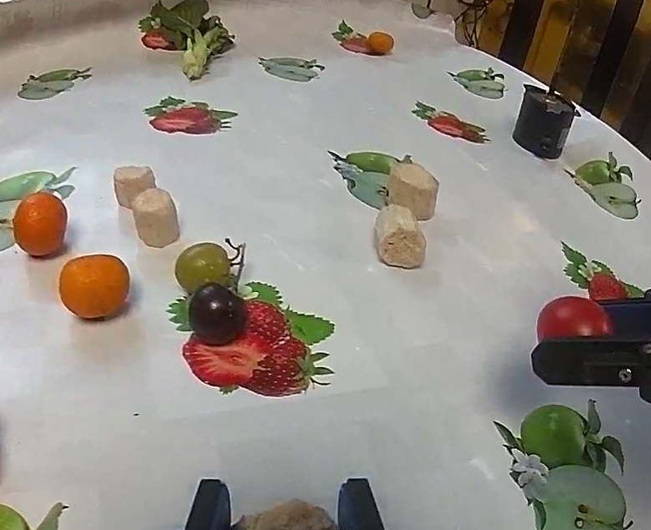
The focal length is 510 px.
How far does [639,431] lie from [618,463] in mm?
34

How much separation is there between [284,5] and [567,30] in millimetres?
1034

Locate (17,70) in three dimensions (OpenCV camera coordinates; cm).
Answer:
(-35.4, -25.2, 50.6)

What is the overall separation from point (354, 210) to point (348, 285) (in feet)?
0.26

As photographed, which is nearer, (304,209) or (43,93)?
(304,209)

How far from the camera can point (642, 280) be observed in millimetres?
370

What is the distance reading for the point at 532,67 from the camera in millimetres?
1428

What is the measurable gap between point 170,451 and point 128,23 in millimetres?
591

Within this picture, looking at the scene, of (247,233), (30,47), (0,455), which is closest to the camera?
(0,455)

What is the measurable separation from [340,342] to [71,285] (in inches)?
5.27

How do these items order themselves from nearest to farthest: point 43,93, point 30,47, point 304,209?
1. point 304,209
2. point 43,93
3. point 30,47

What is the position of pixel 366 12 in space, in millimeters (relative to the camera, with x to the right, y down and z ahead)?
(68, -392, 725)

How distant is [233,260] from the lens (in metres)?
0.28

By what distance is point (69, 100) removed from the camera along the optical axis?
44.3 cm

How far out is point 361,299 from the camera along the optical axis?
0.28m

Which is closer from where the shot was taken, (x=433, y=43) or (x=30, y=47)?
(x=30, y=47)

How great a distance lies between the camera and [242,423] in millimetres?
207

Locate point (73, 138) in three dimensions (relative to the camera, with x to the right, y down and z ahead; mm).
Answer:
(-201, -111, 379)

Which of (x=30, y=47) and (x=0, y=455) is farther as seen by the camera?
(x=30, y=47)

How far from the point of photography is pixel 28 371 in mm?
205

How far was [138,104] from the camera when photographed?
443mm

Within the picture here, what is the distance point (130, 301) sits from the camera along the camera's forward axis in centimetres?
25.0

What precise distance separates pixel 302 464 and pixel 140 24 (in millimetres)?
608
